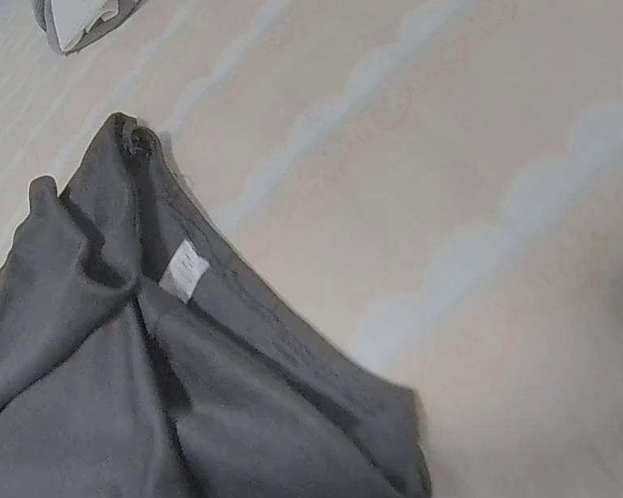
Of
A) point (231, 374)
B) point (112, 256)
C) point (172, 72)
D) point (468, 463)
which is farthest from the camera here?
point (172, 72)

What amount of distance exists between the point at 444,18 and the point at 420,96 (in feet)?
0.125

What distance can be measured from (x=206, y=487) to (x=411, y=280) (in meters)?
0.084

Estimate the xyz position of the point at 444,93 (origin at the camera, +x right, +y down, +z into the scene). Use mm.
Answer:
(46, -51, 143)

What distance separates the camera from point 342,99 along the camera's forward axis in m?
0.161

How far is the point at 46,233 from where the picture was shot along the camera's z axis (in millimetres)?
191

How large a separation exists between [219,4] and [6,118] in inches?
11.36

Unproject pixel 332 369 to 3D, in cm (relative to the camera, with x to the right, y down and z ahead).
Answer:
(0.7, 3.3, 11.8)

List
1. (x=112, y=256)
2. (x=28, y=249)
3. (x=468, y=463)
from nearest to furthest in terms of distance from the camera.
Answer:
(x=468, y=463) → (x=112, y=256) → (x=28, y=249)

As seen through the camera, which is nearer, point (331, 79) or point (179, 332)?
point (179, 332)

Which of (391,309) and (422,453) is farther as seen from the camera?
(391,309)

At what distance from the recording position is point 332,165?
15.0 centimetres

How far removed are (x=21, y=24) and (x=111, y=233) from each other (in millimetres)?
606

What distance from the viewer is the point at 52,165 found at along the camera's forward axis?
0.822 ft

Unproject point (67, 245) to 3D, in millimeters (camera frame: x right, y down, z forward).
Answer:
(-112, -5, 174)

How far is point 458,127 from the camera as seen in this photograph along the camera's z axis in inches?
5.37

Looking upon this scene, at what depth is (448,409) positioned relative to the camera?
10.5 cm

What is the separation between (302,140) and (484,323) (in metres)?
0.090

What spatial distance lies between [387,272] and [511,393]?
0.046 meters

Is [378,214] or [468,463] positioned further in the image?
[378,214]

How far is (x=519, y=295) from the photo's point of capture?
110mm

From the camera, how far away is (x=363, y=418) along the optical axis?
0.104 m

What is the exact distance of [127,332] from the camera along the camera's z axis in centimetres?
14.2
